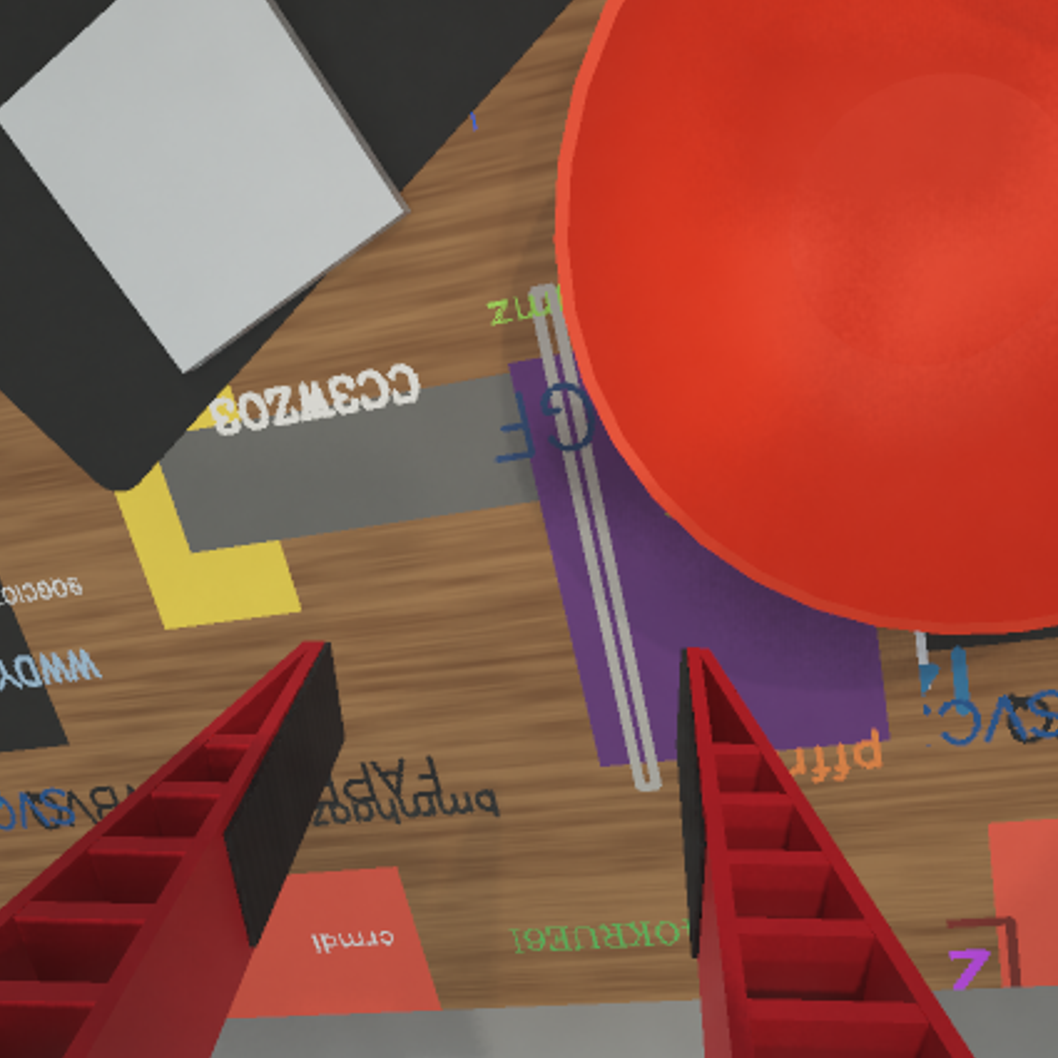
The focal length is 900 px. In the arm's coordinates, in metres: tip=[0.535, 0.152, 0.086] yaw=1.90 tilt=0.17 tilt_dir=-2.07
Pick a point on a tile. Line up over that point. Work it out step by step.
Tile: pixel (202, 150)
Spot straight below the gripper: (632, 428)
Offset right in the image ≈ -0.127 m
Offset up in the image ≈ 0.080 m
Image right, in the arm's axes = (cos(yaw), sin(yaw)) = (cos(1.90), sin(1.90)) = (-0.323, 0.946)
Image up, in the arm's axes = (-sin(yaw), cos(yaw)) = (-0.946, -0.323)
Move = offset right · image right + offset up · image up = -0.127 · (-0.323, 0.946) + 0.080 · (-0.946, -0.323) = (-0.035, -0.146) m
Goal = tip + move = (0.535, 0.152) + (-0.035, -0.146) = (0.500, 0.006) m
Distance to move = √((-0.035)² + (-0.146)²) = 0.150 m
Lined up to begin with (within 0.02 m)? 0.150 ≥ 0.02, so no
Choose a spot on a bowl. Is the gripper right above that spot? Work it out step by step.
Bowl: pixel (989, 242)
Spot straight below the gripper: (632, 428)
Offset right in the image ≈ 0.098 m
Offset up in the image ≈ 0.057 m
Image right, in the arm's axes = (cos(yaw), sin(yaw)) = (cos(1.90), sin(1.90)) = (-0.323, 0.946)
Image up, in the arm's axes = (-sin(yaw), cos(yaw)) = (-0.946, -0.323)
Move = offset right · image right + offset up · image up = 0.098 · (-0.323, 0.946) + 0.057 · (-0.946, -0.323) = (-0.086, 0.074) m
Goal = tip + move = (0.535, 0.152) + (-0.086, 0.074) = (0.449, 0.226) m
Distance to move = √((-0.086)² + 0.074²) = 0.113 m
Lined up (within 0.02 m)? 0.113 ≥ 0.02, so no
